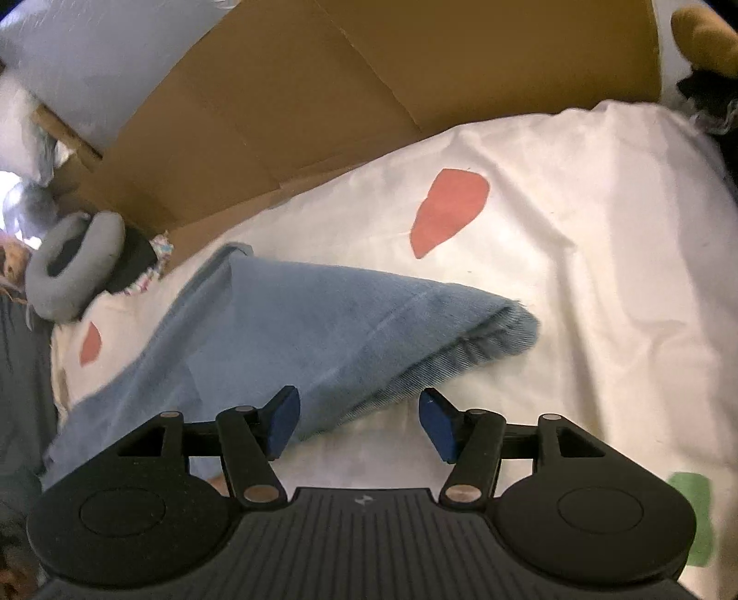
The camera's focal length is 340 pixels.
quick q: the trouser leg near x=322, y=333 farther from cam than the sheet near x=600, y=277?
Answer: yes
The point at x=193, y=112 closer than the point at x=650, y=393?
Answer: no
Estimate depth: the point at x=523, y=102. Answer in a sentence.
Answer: The distance between the lens and the point at x=523, y=102 is 20.7 cm.
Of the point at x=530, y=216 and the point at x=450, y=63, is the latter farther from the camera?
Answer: yes
